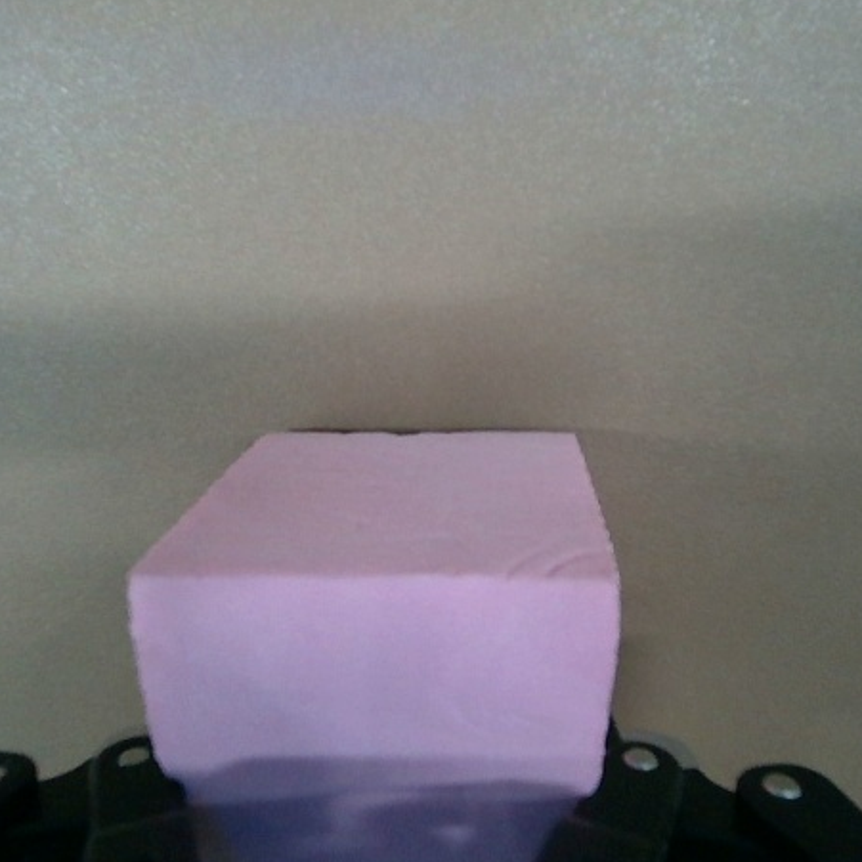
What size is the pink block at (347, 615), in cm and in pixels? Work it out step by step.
Real span ~ 6.3 cm
Edges: (133, 621), (618, 608)
Span in the image = sqrt((618 - 133)**2 + (621 - 608)**2) = 485 px
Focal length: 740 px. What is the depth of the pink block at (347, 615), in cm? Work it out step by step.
Distance = focal length * real span / span in the image = 740 * 6.3 / 485 = 9.6 cm
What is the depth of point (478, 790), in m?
0.104
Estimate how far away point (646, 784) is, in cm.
10.8
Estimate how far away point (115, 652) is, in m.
0.167
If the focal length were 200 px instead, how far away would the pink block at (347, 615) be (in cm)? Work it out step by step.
Distance = focal length * real span / span in the image = 200 * 6.3 / 485 = 2.6 cm
